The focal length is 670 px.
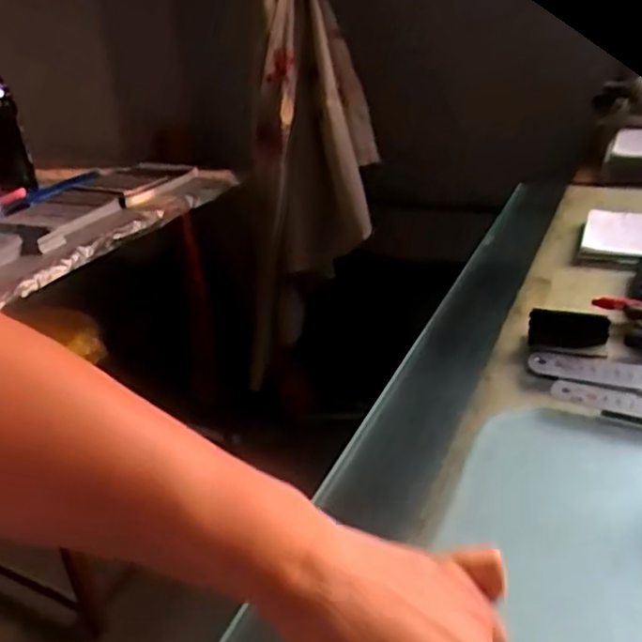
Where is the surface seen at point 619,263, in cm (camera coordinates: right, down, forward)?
(38.1, -7.4, 85.0)

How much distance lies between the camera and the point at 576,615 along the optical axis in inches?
15.39

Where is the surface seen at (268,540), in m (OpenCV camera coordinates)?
(-0.021, 0.089, 0.269)

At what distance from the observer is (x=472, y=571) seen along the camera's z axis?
0.330 m

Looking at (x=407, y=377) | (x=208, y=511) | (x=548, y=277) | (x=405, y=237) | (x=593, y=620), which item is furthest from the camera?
(x=405, y=237)

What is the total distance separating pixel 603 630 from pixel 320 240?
52.40 inches

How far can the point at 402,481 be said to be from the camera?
19.52 inches

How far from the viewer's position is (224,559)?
0.269 m

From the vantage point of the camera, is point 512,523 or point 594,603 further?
point 512,523

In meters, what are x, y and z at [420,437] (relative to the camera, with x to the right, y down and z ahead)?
(0.082, 0.096, 0.545)

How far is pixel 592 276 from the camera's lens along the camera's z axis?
81.9 centimetres

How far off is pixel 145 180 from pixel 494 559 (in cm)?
124.8

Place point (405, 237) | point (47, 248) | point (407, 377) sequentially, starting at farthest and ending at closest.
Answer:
point (405, 237) → point (47, 248) → point (407, 377)

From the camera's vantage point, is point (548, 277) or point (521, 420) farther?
point (548, 277)

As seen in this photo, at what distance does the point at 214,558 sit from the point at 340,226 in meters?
1.386

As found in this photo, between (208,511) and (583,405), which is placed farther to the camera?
(583,405)

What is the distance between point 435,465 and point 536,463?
2.95 inches

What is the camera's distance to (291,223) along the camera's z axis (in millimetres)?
1613

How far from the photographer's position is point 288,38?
1.748 metres

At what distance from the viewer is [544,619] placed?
386 millimetres

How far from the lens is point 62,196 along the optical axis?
52.09 inches

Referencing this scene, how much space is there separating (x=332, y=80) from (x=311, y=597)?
1.419 metres

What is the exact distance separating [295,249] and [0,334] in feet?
4.608
